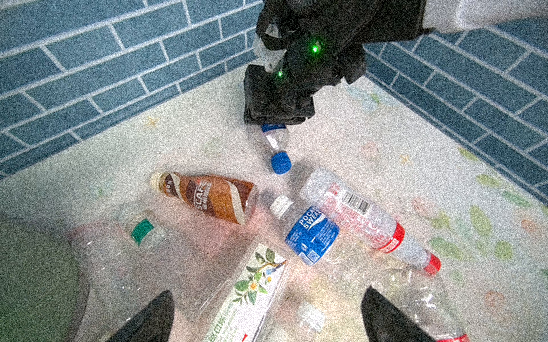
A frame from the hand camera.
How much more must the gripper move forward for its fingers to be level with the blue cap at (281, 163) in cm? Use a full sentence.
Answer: Looking down the gripper's axis, the fingertips are behind the blue cap at (281, 163) by 23.7 centimetres.
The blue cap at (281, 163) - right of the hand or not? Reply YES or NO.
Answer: YES
